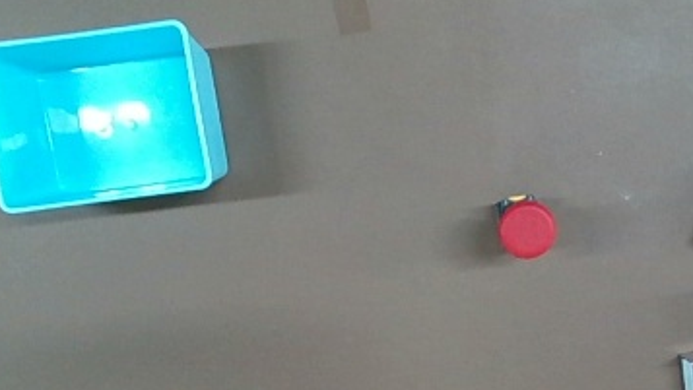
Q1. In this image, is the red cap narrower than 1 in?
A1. No

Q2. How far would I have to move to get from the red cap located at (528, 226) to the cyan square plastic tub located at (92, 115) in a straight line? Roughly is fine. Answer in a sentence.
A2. The distance is about 13 in.

